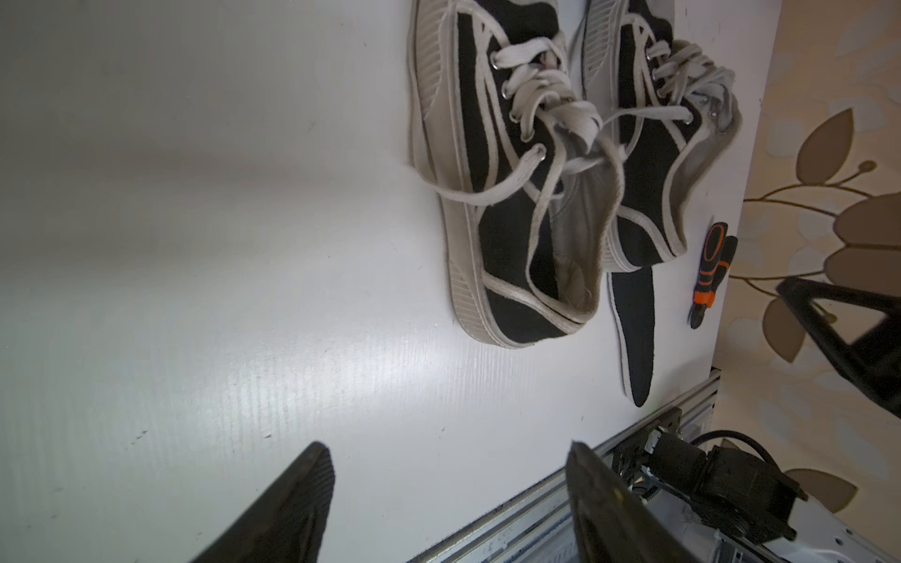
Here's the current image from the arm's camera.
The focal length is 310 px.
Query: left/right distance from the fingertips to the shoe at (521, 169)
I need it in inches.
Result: Right: 1.4 inches
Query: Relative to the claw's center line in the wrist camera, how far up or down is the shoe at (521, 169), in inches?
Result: Up: 2.5 inches
